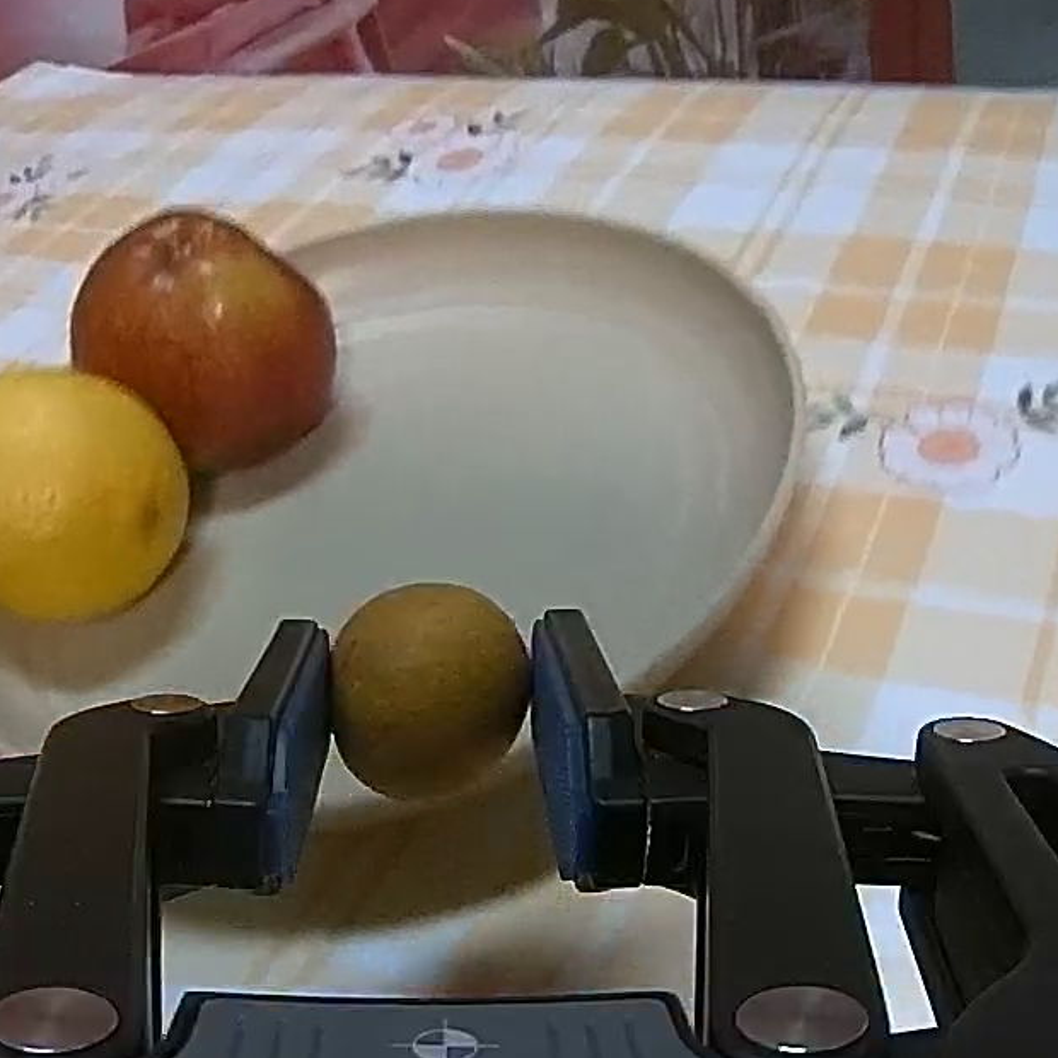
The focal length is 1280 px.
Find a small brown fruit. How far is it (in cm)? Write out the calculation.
Location: (434, 690)
Edges: (430, 584), (430, 799)
Apparent size = 799 - 584 = 215 px
Real size ≈ 2.3 cm
Distance = focal length * real size / apparent size = 1280 * 2.3 / 215 = 13.7 cm
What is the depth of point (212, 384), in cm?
28.5
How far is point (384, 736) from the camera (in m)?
0.127
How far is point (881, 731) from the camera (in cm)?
20.6
